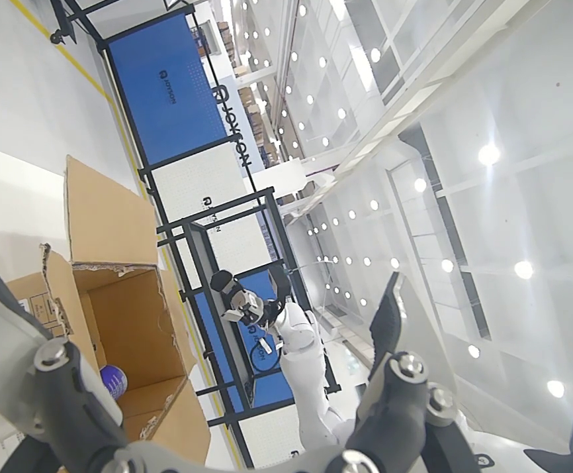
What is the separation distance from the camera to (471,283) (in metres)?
5.280

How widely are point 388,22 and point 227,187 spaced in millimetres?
3603

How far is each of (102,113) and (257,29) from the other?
3736mm

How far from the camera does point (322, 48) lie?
5696 millimetres

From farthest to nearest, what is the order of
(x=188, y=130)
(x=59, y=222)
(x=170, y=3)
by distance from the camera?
(x=188, y=130) → (x=170, y=3) → (x=59, y=222)

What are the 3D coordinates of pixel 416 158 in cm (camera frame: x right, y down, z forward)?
(208.3, -124.7, 554.9)

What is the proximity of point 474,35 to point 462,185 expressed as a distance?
1925 mm

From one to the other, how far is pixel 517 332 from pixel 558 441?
4.929 feet

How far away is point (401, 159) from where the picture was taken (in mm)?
5739

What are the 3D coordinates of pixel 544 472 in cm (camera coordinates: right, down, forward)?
(35.7, 32.1, 42.9)

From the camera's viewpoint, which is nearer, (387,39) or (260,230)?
(260,230)

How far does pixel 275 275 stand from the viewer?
66.9 cm

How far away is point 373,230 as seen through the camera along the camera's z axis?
6498 millimetres

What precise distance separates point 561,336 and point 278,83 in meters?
5.853

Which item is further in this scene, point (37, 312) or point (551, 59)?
point (551, 59)

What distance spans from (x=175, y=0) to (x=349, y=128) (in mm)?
3701

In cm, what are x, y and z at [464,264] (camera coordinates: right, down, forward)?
(274.1, 44.4, 527.5)

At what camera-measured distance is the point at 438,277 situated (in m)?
5.556

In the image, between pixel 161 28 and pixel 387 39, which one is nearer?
pixel 161 28

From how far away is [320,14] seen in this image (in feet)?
17.029

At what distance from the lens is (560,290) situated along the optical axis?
4261mm

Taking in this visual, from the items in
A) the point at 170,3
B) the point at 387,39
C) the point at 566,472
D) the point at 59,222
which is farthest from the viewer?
the point at 387,39

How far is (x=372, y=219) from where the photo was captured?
6.461m
